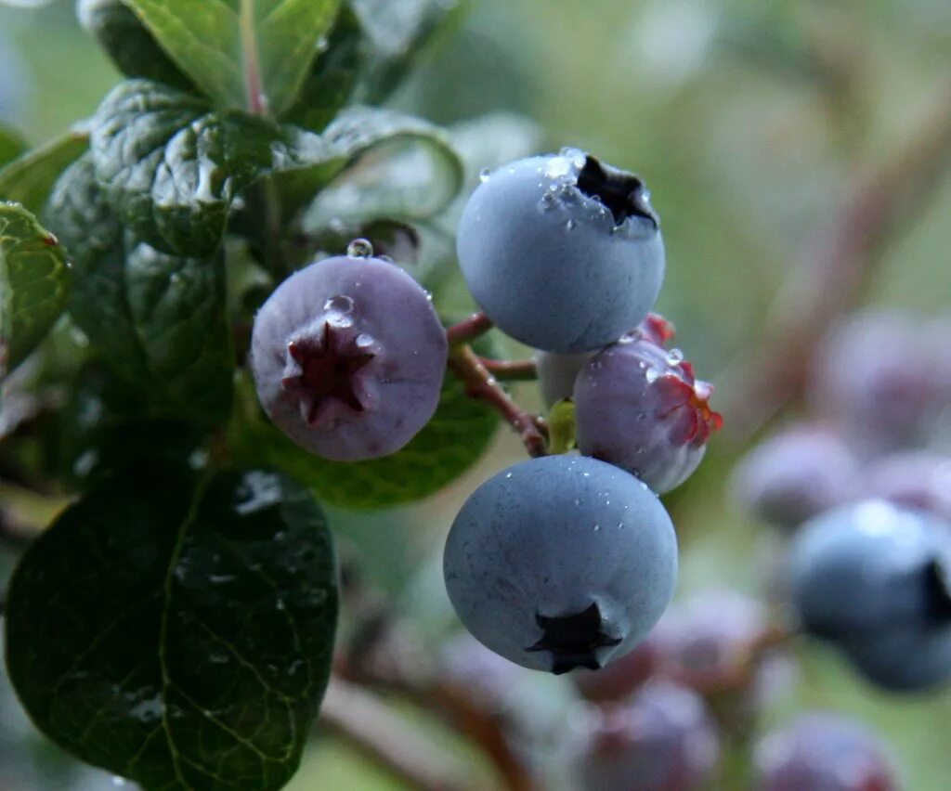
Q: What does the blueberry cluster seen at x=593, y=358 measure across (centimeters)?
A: 2.9 cm or so.
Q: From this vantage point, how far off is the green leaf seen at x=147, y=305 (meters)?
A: The green leaf seen at x=147, y=305 sits about 0.126 m away.
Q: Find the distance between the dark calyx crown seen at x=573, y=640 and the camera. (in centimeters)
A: I'd say 10.8 cm.
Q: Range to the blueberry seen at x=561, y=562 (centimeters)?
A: Maybe 10.8 cm.
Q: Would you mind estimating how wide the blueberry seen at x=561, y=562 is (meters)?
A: 0.014 m wide.
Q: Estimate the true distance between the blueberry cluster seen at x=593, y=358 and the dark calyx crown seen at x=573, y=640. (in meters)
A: Looks like 0.020 m.
